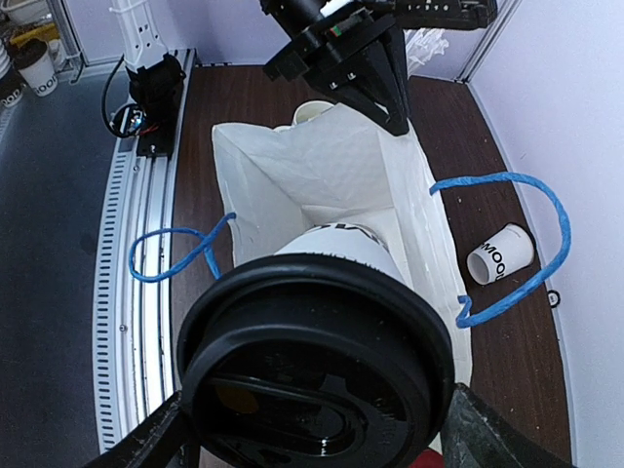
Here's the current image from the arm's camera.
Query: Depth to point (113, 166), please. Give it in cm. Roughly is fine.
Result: 51 centimeters
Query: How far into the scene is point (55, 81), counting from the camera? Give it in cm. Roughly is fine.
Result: 55 centimeters
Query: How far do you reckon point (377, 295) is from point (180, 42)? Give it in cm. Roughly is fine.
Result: 79 centimeters
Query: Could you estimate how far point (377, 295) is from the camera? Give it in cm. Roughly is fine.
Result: 8 centimeters
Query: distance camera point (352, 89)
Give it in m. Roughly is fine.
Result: 0.22 meters
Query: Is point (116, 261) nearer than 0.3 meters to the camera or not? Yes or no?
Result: no
